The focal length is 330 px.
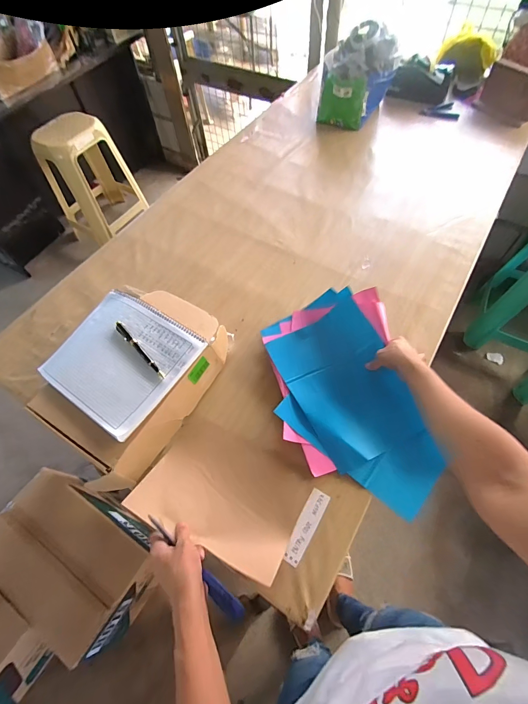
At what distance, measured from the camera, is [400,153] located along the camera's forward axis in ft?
3.69

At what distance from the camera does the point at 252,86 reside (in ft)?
7.18

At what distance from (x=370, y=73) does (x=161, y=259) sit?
3.015 feet

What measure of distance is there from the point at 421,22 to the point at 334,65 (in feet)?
2.42

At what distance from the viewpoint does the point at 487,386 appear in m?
1.71

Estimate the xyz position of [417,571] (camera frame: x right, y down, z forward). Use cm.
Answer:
(63.1, 90.1, 135.3)

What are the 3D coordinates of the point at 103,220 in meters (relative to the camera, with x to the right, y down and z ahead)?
(-1.056, -0.865, 2.169)

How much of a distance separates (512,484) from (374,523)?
122.3 centimetres

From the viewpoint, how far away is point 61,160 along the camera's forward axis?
198.6 centimetres

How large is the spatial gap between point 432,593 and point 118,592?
1.21 m

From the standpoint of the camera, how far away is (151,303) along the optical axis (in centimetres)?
66.3

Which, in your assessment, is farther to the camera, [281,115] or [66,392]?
[281,115]

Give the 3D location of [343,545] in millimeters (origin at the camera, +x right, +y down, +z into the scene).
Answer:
(125, 306, 522)

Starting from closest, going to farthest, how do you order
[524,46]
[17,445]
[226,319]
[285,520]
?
[285,520], [226,319], [524,46], [17,445]

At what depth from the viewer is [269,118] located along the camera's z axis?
4.069 ft

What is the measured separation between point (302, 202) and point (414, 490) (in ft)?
2.58

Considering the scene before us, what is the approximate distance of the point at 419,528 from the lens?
1.39 meters

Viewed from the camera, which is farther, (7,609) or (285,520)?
(7,609)

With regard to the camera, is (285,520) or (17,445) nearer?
(285,520)

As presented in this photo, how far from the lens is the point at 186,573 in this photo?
0.41 metres

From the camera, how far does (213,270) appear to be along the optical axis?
81.9 cm

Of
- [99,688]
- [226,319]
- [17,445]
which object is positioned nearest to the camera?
[226,319]

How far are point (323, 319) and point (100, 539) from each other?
0.88 meters
